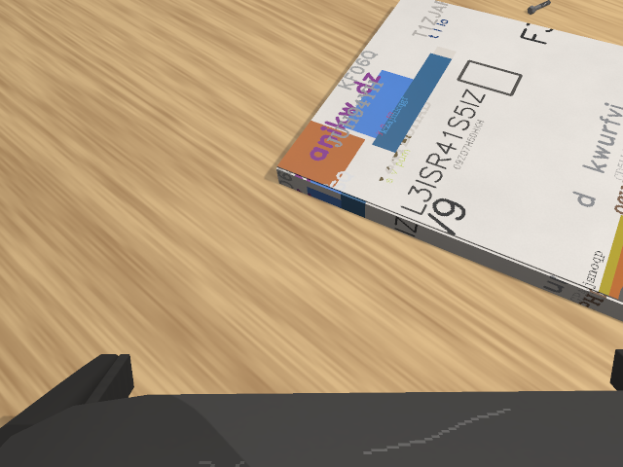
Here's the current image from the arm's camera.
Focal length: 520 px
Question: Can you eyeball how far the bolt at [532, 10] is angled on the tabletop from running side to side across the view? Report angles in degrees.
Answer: 29

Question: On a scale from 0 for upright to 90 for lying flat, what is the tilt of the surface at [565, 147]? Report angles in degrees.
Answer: 90

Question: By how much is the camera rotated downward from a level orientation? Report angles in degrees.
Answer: 57

